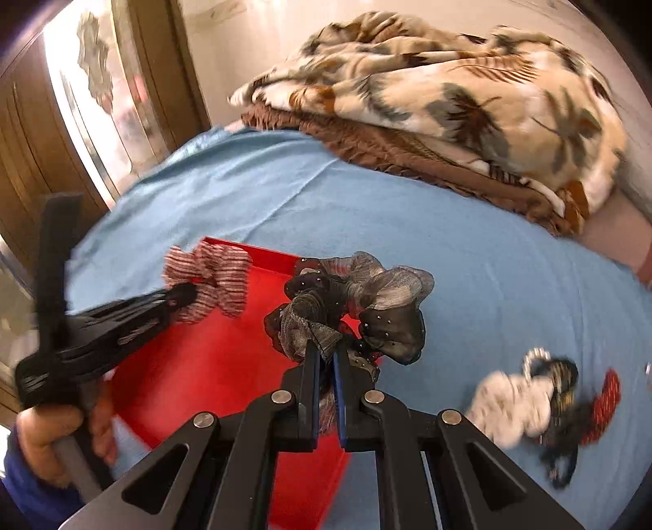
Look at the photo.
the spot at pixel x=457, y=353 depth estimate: 215 millimetres.
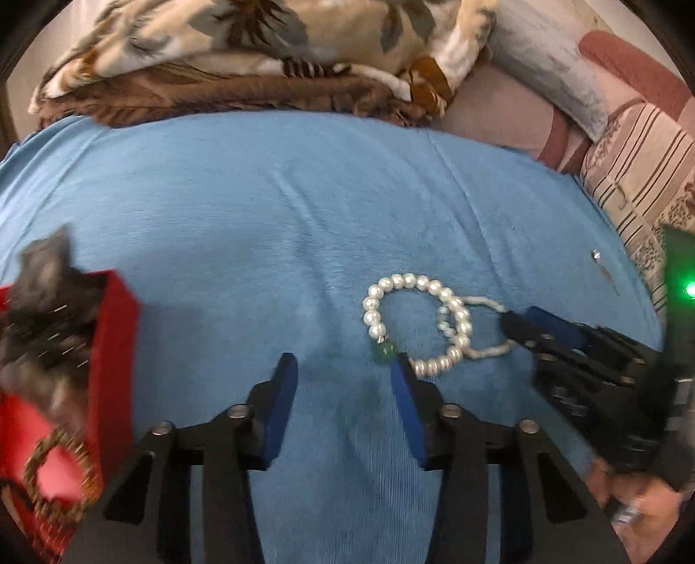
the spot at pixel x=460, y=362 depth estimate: 153 millimetres.
